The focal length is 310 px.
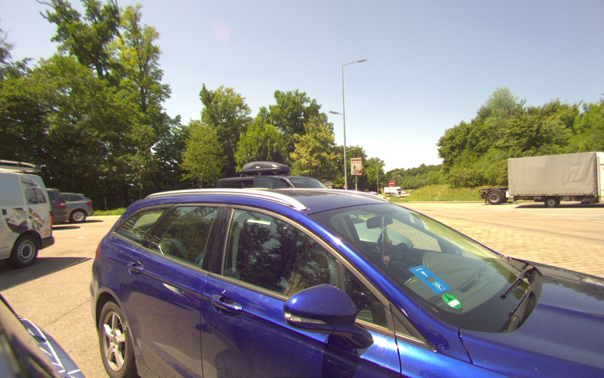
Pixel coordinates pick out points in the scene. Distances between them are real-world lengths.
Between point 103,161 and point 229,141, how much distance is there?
2272 centimetres

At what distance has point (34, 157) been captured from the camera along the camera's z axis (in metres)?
23.1

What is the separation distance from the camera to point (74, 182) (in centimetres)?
2584

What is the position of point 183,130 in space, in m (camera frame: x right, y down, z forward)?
(-15.29, -7.44, 42.09)

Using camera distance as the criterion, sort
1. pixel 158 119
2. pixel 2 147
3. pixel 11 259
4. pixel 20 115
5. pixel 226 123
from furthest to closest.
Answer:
pixel 226 123
pixel 158 119
pixel 20 115
pixel 2 147
pixel 11 259

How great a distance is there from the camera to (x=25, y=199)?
21.1 ft

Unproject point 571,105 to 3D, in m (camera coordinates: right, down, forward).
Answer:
(37.73, -10.99, 43.19)

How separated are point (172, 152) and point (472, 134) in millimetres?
40800

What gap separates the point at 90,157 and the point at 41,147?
4036 millimetres

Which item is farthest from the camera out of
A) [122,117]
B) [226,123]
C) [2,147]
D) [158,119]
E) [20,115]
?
[226,123]

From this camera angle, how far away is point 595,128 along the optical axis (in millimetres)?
35275

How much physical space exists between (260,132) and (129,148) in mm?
14479

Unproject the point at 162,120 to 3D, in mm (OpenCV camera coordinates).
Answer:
(-15848, -7762, 36972)

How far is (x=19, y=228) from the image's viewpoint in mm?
6216

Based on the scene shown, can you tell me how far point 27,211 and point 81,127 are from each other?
2178 cm

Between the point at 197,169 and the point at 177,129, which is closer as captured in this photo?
the point at 197,169

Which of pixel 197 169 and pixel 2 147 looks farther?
pixel 197 169

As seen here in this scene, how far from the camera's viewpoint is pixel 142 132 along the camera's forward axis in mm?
25447

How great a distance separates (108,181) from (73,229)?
17.3m

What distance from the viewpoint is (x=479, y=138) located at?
1805 inches

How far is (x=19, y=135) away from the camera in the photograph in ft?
68.7

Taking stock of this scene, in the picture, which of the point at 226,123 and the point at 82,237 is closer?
the point at 82,237

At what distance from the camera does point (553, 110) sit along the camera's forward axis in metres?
40.1
